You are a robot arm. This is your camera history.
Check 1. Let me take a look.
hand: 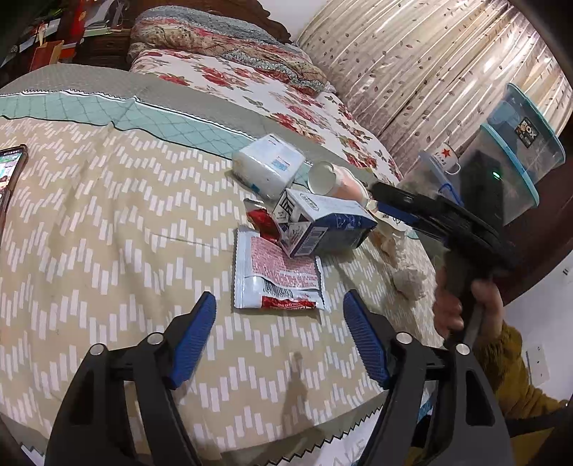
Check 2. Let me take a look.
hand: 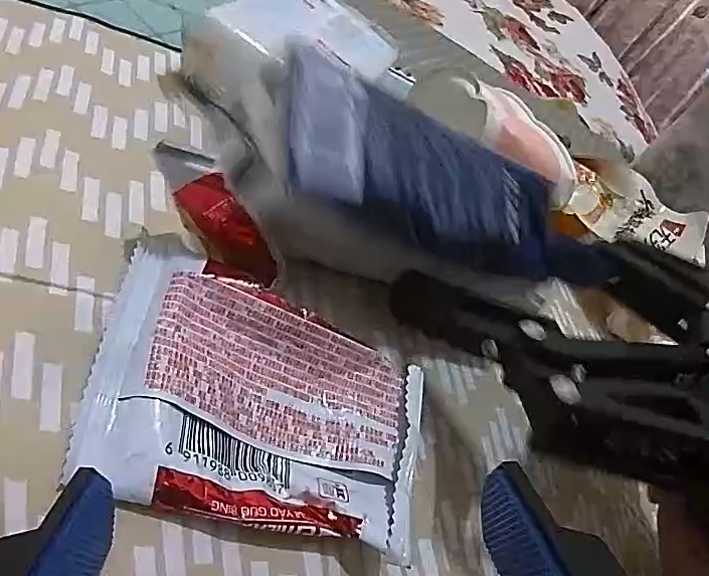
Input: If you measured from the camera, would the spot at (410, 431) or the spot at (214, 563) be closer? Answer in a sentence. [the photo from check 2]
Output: Between the spot at (214, 563) and the spot at (410, 431), the nearer to the camera turns out to be the spot at (214, 563).
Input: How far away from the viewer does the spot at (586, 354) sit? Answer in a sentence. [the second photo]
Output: The photo places the spot at (586, 354) at a depth of 6.2 inches.
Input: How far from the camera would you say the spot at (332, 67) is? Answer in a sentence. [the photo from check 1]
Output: Along the camera's viewing axis, the spot at (332, 67) is 55.6 inches out.
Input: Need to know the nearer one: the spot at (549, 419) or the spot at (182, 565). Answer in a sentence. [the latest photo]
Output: The nearer to the camera, of the spot at (549, 419) and the spot at (182, 565), is the spot at (182, 565).
